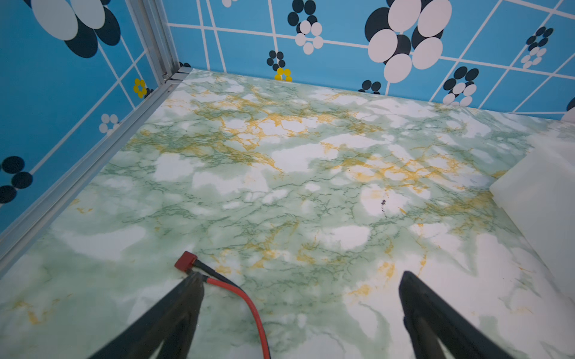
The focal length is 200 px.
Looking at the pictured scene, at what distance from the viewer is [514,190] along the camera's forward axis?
0.775 ft

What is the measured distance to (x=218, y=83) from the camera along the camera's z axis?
1.188ft

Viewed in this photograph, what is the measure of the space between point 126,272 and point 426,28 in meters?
0.537

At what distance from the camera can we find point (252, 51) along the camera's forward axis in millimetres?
398

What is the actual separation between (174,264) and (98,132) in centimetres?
25.9

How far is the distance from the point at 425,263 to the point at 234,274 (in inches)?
7.04

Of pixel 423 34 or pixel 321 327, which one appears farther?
pixel 423 34

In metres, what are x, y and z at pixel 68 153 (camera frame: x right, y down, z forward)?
(-0.298, -0.016, 0.259)

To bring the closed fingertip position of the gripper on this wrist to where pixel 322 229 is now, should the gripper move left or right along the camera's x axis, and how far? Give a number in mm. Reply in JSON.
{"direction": "right", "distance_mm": 25}

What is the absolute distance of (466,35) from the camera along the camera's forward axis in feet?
1.247

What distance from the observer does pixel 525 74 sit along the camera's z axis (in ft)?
1.384

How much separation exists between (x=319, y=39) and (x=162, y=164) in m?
0.336

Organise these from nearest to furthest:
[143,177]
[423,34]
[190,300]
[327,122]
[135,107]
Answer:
[190,300] < [143,177] < [327,122] < [135,107] < [423,34]

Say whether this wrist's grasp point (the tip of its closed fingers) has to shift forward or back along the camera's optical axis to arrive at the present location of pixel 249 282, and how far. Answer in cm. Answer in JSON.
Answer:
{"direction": "forward", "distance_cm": 7.4}

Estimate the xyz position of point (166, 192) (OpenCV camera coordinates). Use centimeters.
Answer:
(-14.0, 2.5, 21.1)

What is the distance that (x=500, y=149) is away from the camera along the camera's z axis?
1.104 feet

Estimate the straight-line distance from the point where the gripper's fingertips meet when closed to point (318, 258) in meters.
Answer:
0.099

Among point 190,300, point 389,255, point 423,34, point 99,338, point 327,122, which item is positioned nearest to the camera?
point 190,300

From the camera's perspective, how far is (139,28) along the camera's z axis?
33.8 centimetres

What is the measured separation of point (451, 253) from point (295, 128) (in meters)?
0.236

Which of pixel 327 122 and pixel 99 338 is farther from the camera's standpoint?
pixel 327 122

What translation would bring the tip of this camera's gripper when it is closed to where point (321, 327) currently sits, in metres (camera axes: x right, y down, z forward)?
(0.018, 0.064, 0.060)

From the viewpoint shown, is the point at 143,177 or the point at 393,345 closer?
the point at 393,345

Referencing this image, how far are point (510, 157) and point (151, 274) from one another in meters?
0.498

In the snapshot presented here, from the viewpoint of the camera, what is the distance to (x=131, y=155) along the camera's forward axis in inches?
9.29

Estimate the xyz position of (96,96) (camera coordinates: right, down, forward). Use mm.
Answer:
(-290, -94, 287)

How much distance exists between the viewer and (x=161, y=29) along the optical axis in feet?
1.170
